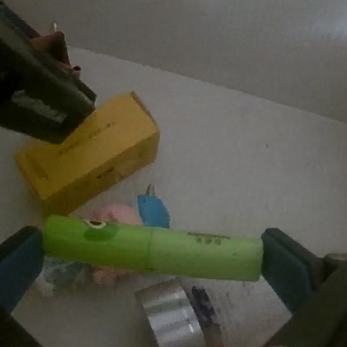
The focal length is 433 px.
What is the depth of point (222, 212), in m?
0.226
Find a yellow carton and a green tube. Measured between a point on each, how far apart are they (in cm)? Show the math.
Yellow carton: at (93, 159), depth ≈ 20.3 cm
Green tube: at (149, 248), depth ≈ 13.3 cm
Difference across the image ≈ 3.6 cm
Depth difference = 20.3 - 13.3 = 7.0 cm
Distance = sqrt(difference across the image^2 + depth difference^2) = sqrt(3.6^2 + 7.0^2) = 7.9 cm
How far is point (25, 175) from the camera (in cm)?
19.8
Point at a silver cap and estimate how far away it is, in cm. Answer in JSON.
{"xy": [167, 314], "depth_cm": 16.4}
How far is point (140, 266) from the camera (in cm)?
13.4
